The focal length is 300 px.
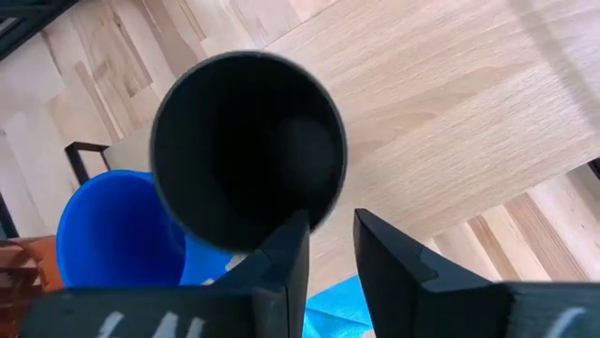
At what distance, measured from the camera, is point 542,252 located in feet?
1.118

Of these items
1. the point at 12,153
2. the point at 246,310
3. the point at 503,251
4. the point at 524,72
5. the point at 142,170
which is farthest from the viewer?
the point at 12,153

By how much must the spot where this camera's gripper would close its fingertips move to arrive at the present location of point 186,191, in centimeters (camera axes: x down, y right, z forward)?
(-0.9, -6.3, 2.5)

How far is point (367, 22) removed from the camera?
0.240 meters

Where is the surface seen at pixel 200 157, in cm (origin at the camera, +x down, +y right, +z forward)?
(-0.6, -5.3, 15.3)

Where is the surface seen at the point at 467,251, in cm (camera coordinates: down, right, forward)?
(9.5, 18.9, 35.5)

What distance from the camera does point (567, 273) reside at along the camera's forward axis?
1.101 feet

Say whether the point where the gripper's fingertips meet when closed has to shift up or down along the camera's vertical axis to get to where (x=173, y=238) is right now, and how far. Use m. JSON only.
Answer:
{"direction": "down", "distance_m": 0.036}

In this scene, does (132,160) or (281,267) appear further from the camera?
(132,160)

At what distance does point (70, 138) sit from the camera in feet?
1.531

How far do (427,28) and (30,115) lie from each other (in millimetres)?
590

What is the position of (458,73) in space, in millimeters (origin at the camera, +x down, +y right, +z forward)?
(-72, 114, 226)

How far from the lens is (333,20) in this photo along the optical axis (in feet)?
0.805

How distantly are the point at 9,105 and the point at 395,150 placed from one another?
2.012 feet

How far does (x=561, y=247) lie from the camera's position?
338 mm

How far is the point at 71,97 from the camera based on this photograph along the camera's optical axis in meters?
0.468

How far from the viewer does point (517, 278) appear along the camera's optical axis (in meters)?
0.344

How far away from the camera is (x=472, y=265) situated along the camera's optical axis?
1.160ft

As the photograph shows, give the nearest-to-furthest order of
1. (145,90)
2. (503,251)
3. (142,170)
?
(142,170)
(503,251)
(145,90)

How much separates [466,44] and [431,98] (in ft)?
0.152

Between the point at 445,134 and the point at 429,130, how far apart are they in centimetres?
1.2

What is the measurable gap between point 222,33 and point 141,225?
0.303 meters

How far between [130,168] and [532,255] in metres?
0.432

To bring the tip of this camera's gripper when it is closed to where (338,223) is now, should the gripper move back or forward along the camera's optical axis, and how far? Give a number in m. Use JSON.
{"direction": "forward", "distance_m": 0.131}

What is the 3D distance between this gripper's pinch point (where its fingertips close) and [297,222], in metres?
0.022

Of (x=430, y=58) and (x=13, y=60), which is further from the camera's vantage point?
(x=13, y=60)

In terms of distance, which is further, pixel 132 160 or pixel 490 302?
pixel 132 160
